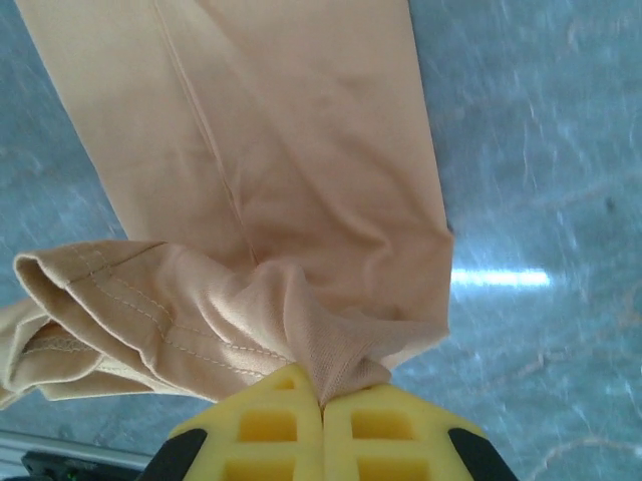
- Which has the larger depth value, the point at (450, 118) or the t-shirt at (282, 150)?
= t-shirt at (282, 150)
- camera-to-point at (169, 90) minus camera-to-point at (437, 109) (m)? Leave out the unit.
= 0.037
- What's the range from the camera to the point at (318, 93) (m)? Leave out the unit.
= 0.196
